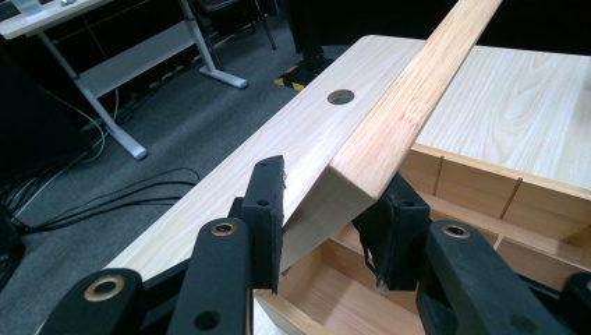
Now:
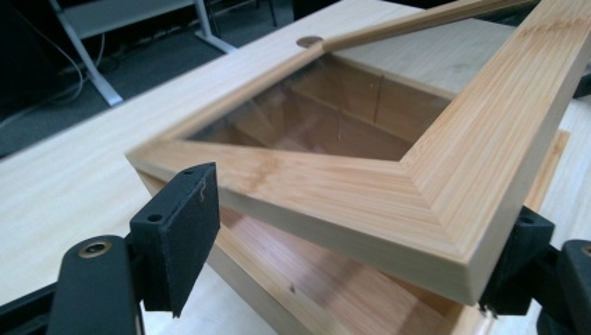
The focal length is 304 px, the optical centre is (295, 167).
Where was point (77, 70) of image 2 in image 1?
[97, 127]
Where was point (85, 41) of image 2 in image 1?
[101, 98]
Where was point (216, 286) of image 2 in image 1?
out of view
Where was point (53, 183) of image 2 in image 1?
hidden
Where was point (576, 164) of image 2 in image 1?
out of view
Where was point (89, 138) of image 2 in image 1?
[169, 236]
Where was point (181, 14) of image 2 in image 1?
[184, 55]
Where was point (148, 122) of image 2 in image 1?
[216, 210]
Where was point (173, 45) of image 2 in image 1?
[180, 85]
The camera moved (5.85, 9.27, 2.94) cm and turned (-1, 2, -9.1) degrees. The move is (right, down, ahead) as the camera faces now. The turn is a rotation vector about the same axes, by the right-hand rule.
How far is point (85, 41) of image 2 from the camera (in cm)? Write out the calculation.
In image 1: (101, 98)
Lens distortion: small
Corrected for the turn = (101, 98) rotated by (1, -2, 9.1) degrees = (99, 59)
Disparity in y = 59 − 41 = 18 px
Pixels from centre = 59 − 167 = -108 px
Depth = (focal length × move down − pixels from centre × move ahead) ÷ disparity = (304 × 9.27 − (-108) × 2.94) ÷ 18 = (2818.08 − (-317.52)) ÷ 18 = 3135.6 ÷ 18 = 174.2 cm
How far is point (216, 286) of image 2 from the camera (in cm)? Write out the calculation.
In image 1: out of view, so can't triangulate
Estimated depth ≈ 23.2 cm
